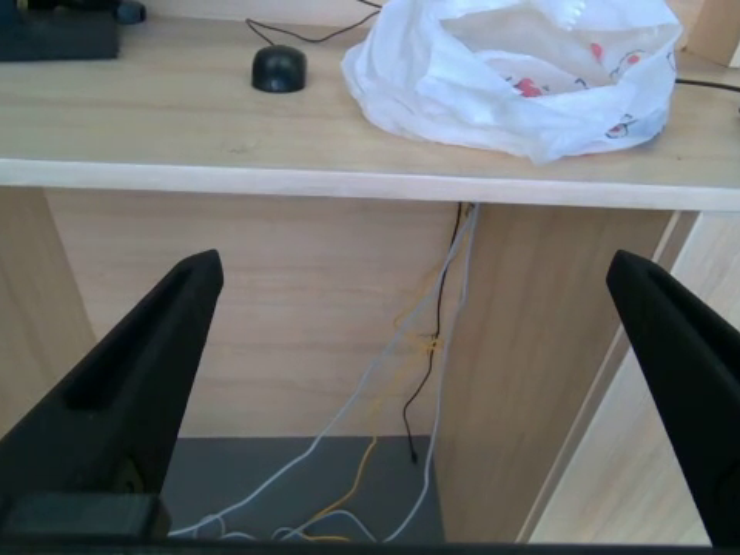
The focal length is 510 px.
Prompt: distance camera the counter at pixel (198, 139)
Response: Approx. 38.8 centimeters.

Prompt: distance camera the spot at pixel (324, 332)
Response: Approx. 109.3 centimeters.

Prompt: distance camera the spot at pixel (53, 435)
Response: Approx. 7.5 centimeters.

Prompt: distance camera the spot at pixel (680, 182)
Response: Approx. 37.5 centimeters.

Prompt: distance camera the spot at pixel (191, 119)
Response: Approx. 42.3 centimeters.

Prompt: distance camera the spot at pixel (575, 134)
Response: Approx. 32.8 centimeters.

